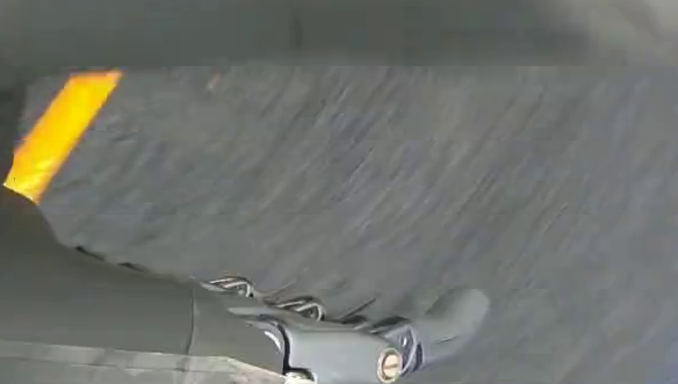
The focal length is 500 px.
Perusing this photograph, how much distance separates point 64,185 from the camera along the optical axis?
2.408 feet

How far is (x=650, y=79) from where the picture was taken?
0.85 metres

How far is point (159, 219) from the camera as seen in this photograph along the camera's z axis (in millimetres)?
750

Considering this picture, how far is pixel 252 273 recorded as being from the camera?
76.5 centimetres

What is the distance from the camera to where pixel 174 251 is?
0.75 metres

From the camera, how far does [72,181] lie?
0.74 meters
